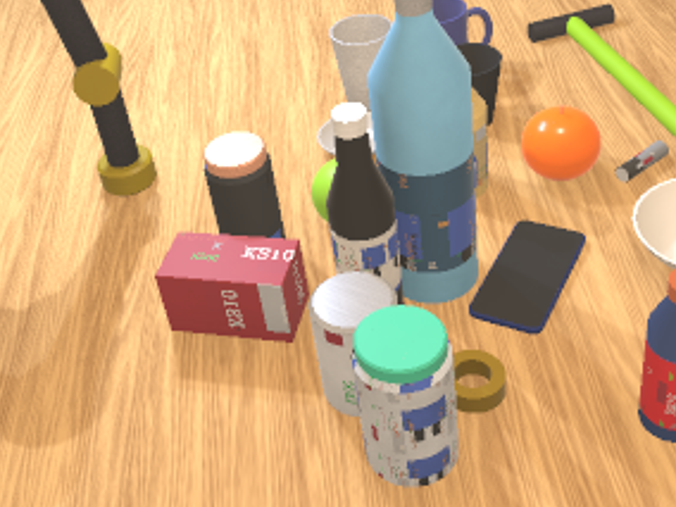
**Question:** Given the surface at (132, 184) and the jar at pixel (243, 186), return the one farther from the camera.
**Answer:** the surface at (132, 184)

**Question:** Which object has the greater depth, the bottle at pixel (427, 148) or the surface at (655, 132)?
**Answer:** the surface at (655, 132)

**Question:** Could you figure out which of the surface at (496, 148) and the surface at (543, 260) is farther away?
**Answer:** the surface at (496, 148)

